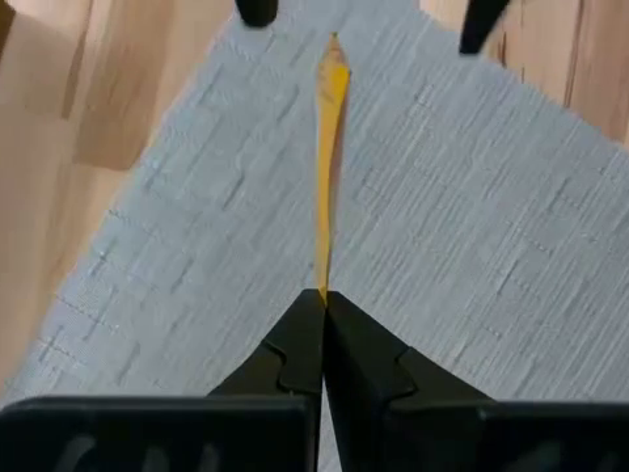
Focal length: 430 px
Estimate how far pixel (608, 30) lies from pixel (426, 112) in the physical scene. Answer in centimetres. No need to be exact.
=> about 11 centimetres
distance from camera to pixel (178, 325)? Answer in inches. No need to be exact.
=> about 9 inches
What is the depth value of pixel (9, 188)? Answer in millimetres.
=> about 218 millimetres
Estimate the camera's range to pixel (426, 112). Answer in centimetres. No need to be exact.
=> about 24 centimetres
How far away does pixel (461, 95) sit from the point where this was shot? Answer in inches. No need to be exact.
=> about 9 inches
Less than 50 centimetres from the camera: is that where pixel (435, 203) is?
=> yes
